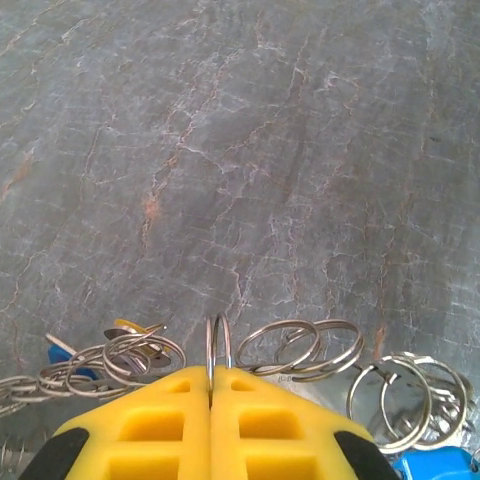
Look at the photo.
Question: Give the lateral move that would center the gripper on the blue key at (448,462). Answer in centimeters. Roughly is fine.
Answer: 12 centimeters to the right.

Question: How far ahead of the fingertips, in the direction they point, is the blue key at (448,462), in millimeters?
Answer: 64 millimeters.

